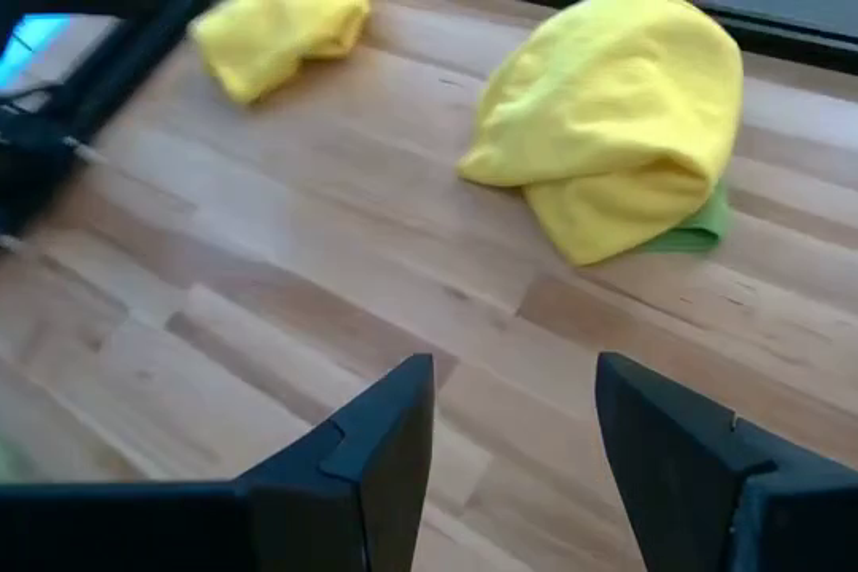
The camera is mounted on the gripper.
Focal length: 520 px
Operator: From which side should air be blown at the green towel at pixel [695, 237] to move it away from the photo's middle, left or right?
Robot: left
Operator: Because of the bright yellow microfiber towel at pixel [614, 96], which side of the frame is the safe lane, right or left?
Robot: left
